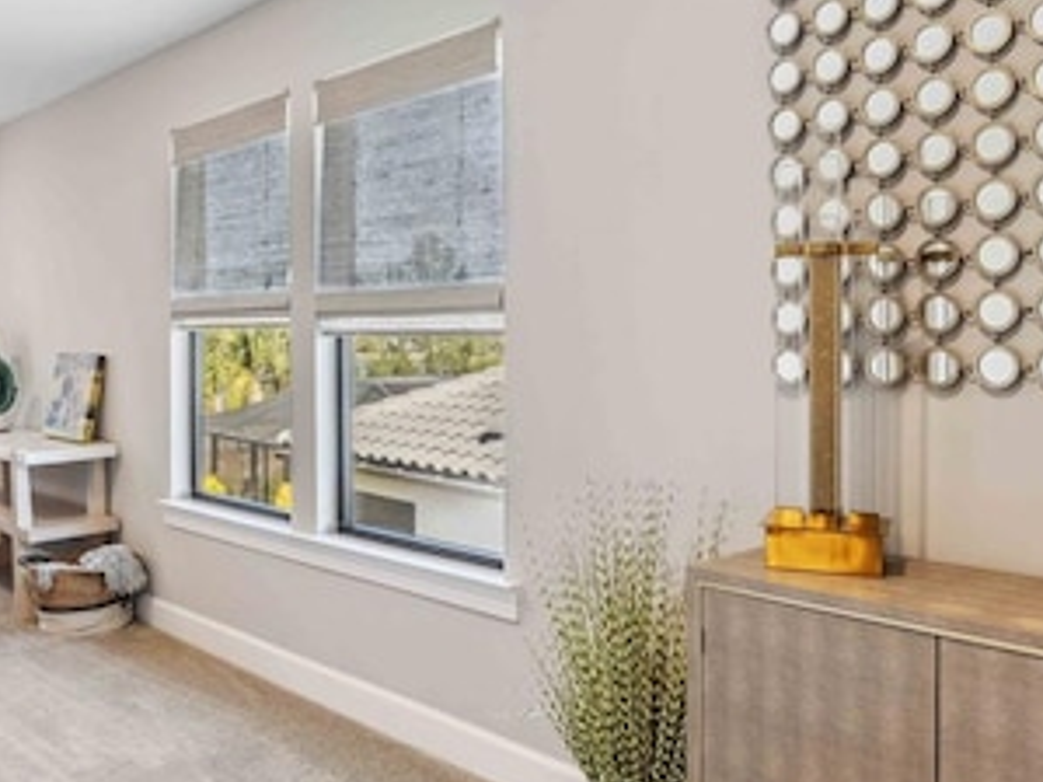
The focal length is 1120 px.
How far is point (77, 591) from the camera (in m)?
4.60
